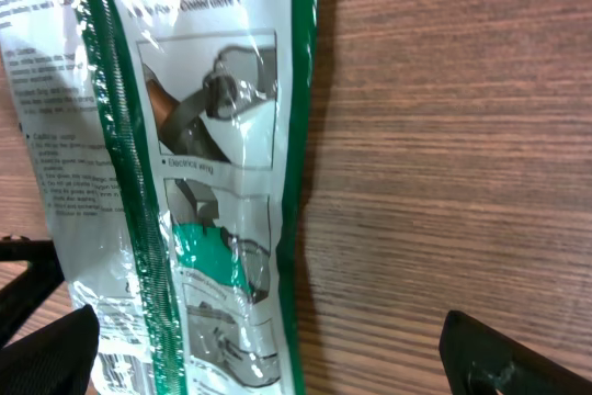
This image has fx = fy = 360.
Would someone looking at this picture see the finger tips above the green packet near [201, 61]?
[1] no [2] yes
1
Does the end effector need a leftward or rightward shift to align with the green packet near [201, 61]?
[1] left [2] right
1
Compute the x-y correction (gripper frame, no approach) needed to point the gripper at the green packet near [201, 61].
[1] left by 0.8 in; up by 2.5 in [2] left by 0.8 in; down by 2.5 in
1
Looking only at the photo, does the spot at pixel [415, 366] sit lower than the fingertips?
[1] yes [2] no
1
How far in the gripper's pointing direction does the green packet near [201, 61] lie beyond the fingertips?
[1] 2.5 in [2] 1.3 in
2
